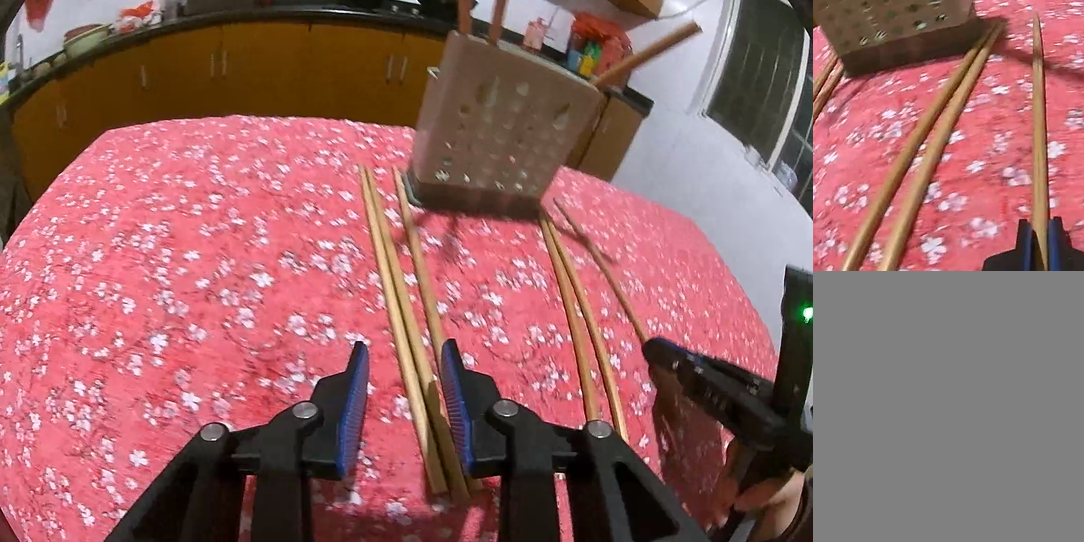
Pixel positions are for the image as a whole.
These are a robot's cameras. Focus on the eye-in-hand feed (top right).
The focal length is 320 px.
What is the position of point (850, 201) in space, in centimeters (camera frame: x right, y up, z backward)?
(-5.8, -3.6, -17.5)

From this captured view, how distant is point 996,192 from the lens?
0.145 meters

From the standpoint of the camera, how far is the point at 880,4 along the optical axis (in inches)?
8.79

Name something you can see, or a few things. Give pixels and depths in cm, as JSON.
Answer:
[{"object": "single chopstick", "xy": [1040, 125], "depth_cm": 16.1}]

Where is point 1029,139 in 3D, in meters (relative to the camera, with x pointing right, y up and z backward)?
(0.042, -0.002, -0.160)

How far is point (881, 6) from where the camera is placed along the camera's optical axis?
0.740 ft

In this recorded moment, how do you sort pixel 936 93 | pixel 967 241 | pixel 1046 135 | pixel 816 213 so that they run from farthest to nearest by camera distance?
pixel 936 93 → pixel 816 213 → pixel 1046 135 → pixel 967 241

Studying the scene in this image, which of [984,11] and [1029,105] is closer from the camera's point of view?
[1029,105]

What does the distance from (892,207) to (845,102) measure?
0.407 feet

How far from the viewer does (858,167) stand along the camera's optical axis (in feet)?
0.626

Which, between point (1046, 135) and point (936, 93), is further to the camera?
point (936, 93)

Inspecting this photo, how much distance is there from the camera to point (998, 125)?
0.175 meters

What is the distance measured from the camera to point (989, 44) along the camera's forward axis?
235mm

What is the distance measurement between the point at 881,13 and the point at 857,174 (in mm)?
122

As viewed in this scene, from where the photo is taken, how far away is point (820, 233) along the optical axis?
167 millimetres

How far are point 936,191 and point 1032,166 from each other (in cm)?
5.0

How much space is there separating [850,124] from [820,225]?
0.081 meters

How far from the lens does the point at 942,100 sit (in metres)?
0.203
